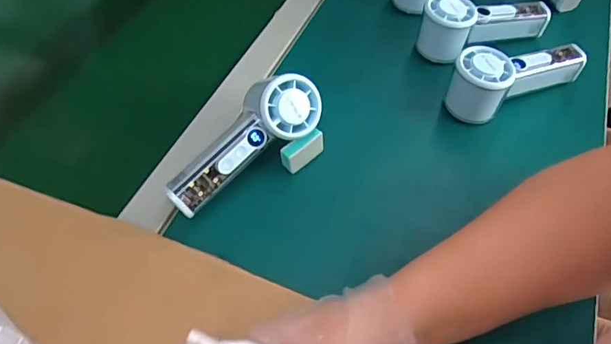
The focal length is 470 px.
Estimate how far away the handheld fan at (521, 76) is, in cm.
48.0
